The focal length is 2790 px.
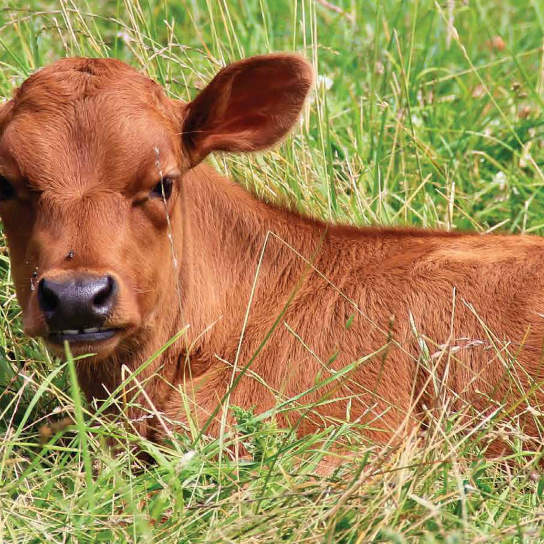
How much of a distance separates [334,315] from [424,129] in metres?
1.95

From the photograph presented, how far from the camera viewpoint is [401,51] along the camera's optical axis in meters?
11.4

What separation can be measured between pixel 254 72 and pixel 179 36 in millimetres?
3174

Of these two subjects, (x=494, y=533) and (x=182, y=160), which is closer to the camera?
(x=494, y=533)

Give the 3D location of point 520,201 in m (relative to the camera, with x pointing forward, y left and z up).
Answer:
(10.63, -0.95, 0.27)

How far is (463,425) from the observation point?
7.83 metres

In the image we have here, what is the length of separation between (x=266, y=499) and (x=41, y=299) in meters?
0.81

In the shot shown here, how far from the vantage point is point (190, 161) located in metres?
8.54

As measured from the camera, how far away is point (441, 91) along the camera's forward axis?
11.8 meters

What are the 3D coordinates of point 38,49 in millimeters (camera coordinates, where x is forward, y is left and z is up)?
(10925, 914, 873)

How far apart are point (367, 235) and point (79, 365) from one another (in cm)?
124

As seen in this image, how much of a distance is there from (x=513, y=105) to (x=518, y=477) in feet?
12.1

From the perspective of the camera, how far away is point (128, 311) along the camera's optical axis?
761cm

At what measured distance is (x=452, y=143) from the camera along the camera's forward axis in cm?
1078

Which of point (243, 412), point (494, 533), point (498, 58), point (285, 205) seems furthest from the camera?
point (498, 58)

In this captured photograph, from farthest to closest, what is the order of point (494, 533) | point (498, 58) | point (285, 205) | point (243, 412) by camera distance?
point (498, 58), point (285, 205), point (243, 412), point (494, 533)

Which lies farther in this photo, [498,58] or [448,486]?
[498,58]

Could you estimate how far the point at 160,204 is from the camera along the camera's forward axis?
8.11 meters

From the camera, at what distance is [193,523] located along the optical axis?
7291 millimetres

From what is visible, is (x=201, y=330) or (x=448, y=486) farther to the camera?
(x=201, y=330)

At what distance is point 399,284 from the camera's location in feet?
29.4

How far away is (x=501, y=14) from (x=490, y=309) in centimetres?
407

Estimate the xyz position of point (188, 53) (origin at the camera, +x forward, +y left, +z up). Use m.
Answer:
(10.87, 0.32, 0.85)
